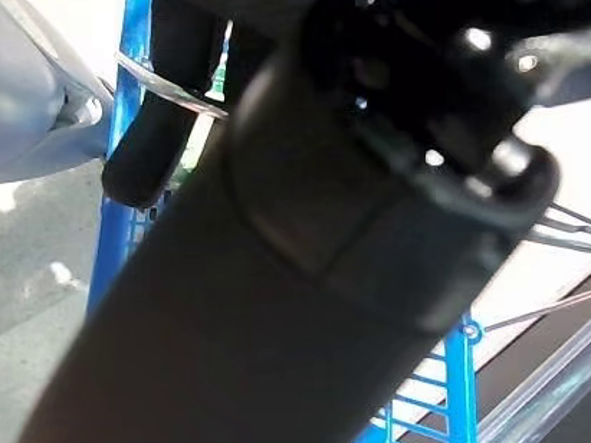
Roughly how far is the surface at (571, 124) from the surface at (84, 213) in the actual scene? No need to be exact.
It comes to 62 centimetres.
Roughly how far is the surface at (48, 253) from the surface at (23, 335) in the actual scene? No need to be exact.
It comes to 8 centimetres.
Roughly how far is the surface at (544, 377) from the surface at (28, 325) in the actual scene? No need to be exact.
It comes to 54 centimetres.
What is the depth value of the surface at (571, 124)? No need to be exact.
Estimated at 57 centimetres.
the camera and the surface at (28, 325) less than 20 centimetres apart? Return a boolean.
False
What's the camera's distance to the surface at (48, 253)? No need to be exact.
Maybe 43 centimetres.
